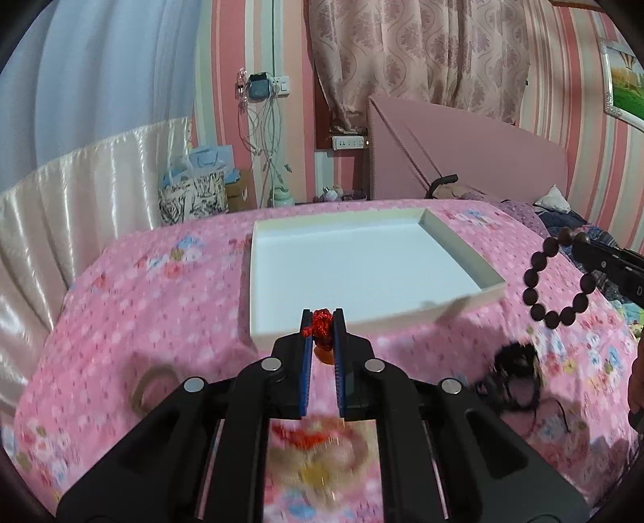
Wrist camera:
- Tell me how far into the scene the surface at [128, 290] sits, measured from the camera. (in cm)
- 29.0 centimeters
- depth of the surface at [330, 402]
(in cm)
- 19.5 centimeters
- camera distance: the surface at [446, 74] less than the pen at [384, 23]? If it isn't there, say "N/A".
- N/A
